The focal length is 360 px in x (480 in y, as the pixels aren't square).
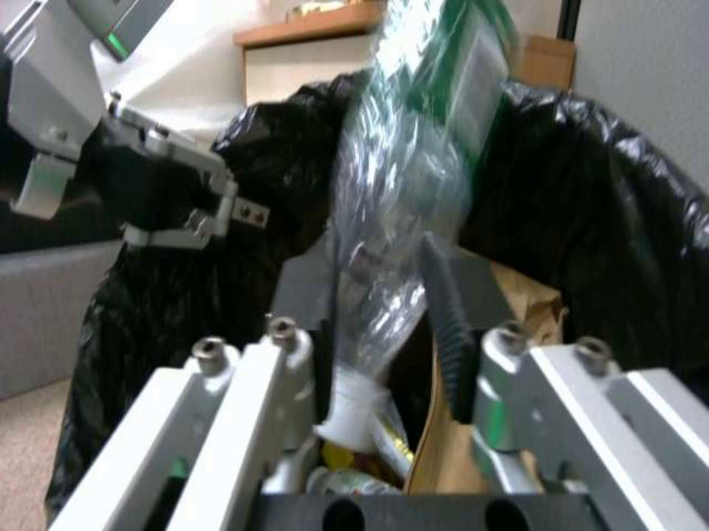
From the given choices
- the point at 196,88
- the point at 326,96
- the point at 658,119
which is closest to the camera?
the point at 326,96

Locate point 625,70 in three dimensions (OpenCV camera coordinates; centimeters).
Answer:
(31.5, -17.1, 41.5)

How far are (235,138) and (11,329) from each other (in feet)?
1.924

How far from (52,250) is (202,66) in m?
0.316

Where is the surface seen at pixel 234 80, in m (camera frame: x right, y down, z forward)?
(-0.204, -0.233, 0.598)

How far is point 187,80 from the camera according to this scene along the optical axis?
564 millimetres

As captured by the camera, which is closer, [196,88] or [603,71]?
[603,71]

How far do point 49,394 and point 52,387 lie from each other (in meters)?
0.014

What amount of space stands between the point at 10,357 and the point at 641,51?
0.917 meters

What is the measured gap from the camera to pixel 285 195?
0.216 meters

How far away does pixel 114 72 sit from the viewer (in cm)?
54.0

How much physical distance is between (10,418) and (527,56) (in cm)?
81.9

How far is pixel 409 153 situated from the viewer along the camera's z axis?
0.443ft

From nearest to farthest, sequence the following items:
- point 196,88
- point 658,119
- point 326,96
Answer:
point 326,96
point 658,119
point 196,88

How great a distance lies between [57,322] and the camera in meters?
0.574

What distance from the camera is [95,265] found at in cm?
58.1

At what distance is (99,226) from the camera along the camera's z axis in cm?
58.0

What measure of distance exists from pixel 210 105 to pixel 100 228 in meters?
0.233

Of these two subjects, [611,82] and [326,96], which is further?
[611,82]

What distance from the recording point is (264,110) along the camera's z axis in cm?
20.0

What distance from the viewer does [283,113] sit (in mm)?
204

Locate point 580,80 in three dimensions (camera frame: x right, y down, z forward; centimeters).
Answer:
(29.1, -18.1, 46.1)
